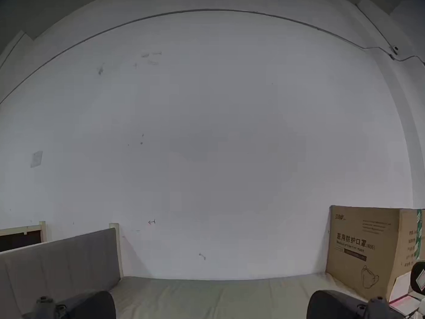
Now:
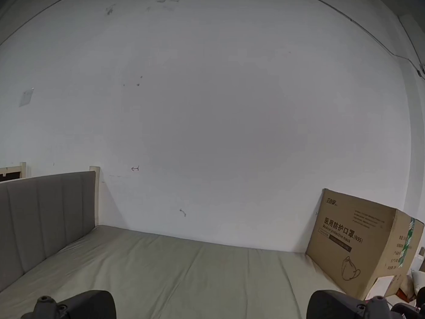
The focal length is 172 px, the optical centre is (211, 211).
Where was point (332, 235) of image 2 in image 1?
[346, 248]
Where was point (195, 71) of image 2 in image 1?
[190, 122]
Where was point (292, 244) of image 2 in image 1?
[311, 266]
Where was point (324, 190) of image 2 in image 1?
[331, 207]
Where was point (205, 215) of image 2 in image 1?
[223, 255]
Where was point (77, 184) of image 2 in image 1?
[100, 242]
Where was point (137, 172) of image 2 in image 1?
[154, 225]
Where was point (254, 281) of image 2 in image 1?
[278, 309]
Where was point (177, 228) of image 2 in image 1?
[199, 271]
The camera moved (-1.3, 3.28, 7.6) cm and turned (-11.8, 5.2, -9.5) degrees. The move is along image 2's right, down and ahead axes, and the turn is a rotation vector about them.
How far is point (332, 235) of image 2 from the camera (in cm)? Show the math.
Same point in image 1: (346, 248)
Lens distortion: too large to triangulate
Estimated depth: about 90.7 cm
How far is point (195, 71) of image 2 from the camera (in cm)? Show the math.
Same point in image 1: (190, 122)
Lens distortion: too large to triangulate
Estimated depth: about 82.3 cm
